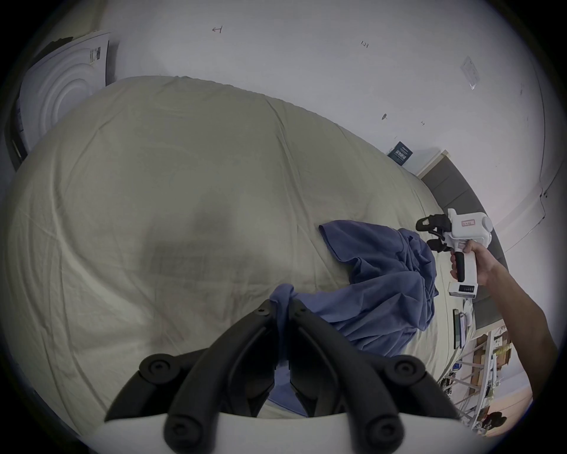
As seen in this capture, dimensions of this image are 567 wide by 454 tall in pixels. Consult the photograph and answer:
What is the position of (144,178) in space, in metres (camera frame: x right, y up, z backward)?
(-0.205, 0.073, -0.184)

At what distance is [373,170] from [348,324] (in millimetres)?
548

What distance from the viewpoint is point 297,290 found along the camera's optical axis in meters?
0.199

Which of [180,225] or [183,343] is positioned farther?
[180,225]

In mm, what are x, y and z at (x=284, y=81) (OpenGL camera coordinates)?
(4, 698, -605)

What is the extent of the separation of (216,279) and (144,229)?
4.26 inches

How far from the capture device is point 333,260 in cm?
24.5

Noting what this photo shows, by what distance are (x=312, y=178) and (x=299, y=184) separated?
46mm

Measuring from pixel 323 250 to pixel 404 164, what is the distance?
1223mm

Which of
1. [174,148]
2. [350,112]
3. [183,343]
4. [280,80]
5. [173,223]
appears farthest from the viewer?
[350,112]

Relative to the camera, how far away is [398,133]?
795mm

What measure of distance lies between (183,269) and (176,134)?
26.6cm

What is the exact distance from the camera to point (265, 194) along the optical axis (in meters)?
0.258

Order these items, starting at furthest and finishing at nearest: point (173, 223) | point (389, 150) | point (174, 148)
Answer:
point (389, 150), point (174, 148), point (173, 223)

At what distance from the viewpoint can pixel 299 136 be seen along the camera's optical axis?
42.6cm

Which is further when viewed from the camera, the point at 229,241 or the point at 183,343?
the point at 229,241

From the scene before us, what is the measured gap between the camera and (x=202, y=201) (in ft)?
0.679

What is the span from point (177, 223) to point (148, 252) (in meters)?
0.051

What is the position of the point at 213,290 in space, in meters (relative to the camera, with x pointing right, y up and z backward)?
(-0.074, -0.067, -0.161)

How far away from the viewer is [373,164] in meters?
0.578

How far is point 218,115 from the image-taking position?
1.109 feet

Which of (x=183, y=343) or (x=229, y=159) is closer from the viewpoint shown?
(x=183, y=343)

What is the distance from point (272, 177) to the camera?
0.935 feet
